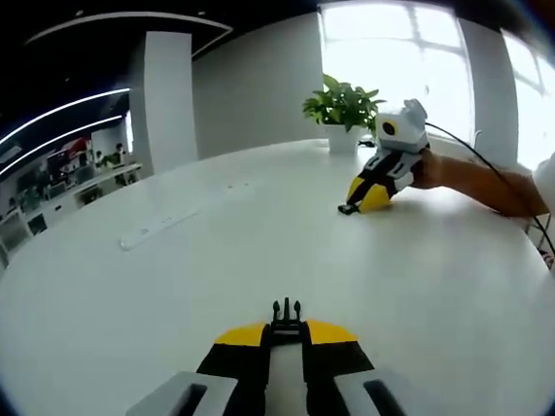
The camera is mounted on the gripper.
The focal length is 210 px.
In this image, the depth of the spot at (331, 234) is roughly 22.8 centimeters.
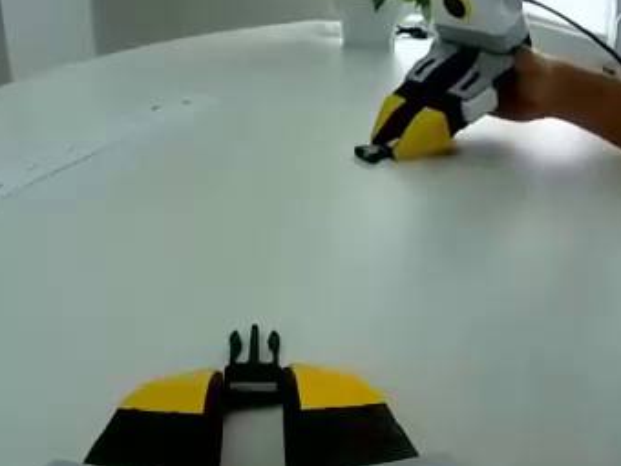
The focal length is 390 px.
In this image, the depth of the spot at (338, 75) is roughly 54.0 centimeters.
